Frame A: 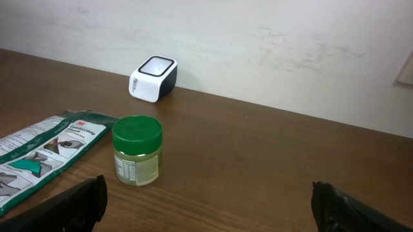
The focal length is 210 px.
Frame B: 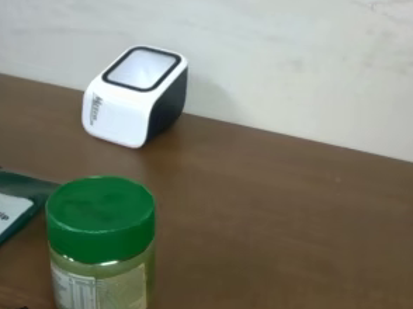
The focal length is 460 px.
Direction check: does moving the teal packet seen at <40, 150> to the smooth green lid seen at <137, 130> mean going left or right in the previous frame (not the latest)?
right
